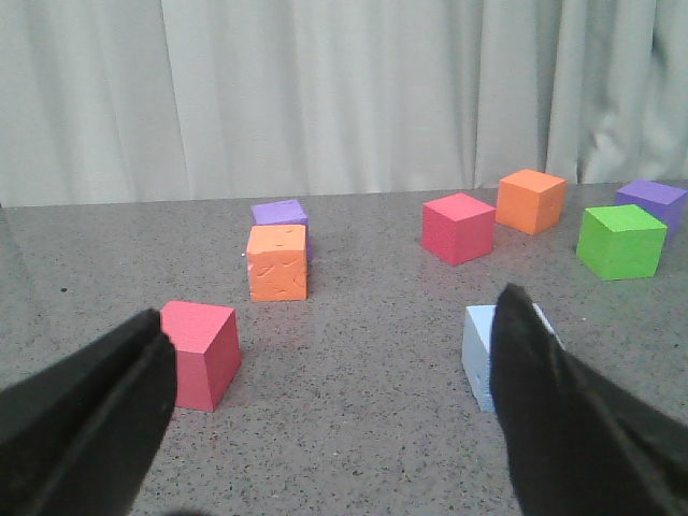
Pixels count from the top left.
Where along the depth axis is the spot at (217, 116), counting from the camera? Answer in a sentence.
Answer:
The spot at (217, 116) appears at a camera distance of 78 cm.
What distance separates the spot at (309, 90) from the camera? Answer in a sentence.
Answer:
The spot at (309, 90) has a depth from the camera of 77 cm.
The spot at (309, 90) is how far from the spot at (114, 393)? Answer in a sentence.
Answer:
Between the spot at (114, 393) and the spot at (309, 90), the distance is 73 cm.
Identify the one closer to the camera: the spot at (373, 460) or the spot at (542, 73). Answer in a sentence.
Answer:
Depth-wise, of the spot at (373, 460) and the spot at (542, 73), the nearer is the spot at (373, 460).
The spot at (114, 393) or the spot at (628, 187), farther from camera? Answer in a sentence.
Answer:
Of the spot at (114, 393) and the spot at (628, 187), the one with the larger depth is the spot at (628, 187).
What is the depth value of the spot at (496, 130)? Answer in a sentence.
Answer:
The spot at (496, 130) has a depth from the camera of 78 cm.
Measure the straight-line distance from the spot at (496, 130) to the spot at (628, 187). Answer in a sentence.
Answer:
Taking depth into account, the spot at (496, 130) and the spot at (628, 187) are 20 cm apart.
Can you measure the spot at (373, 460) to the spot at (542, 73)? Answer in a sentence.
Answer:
The vector from the spot at (373, 460) to the spot at (542, 73) has a length of 61 cm.
